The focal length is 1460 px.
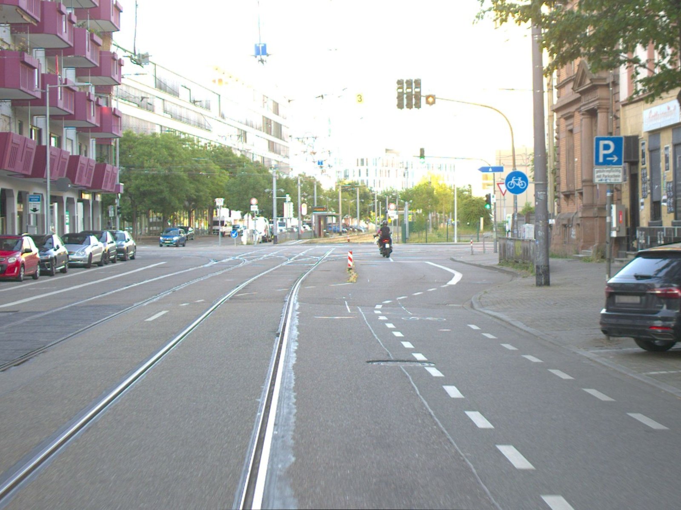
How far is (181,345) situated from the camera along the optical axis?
18.9 meters

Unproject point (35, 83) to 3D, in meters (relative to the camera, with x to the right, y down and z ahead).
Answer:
(-10.36, -5.81, 49.58)

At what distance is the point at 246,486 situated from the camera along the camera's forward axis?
8568mm

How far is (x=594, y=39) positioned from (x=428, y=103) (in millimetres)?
32353

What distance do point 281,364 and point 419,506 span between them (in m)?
8.16

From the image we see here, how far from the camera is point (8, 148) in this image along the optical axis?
48.9 metres

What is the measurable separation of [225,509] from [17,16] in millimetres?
46807

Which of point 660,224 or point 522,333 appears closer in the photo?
point 522,333

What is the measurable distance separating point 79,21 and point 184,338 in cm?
4112

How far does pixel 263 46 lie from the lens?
34688mm

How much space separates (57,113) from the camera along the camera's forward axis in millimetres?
60763

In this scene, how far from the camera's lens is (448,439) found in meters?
10.7

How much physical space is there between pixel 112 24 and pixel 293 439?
216ft

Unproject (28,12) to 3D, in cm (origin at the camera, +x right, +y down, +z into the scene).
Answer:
(-1096, -847, 5115)

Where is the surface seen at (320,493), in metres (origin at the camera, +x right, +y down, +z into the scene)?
(-0.12, 1.36, 8.36)

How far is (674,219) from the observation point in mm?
42027

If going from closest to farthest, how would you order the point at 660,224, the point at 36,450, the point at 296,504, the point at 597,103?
the point at 296,504, the point at 36,450, the point at 660,224, the point at 597,103

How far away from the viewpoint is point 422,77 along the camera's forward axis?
51901mm

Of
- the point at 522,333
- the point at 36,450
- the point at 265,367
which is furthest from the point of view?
the point at 522,333

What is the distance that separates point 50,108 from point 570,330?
39.4 m

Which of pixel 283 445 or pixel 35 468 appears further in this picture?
pixel 283 445

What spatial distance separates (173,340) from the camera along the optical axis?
19737mm

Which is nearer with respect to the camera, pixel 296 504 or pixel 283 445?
pixel 296 504
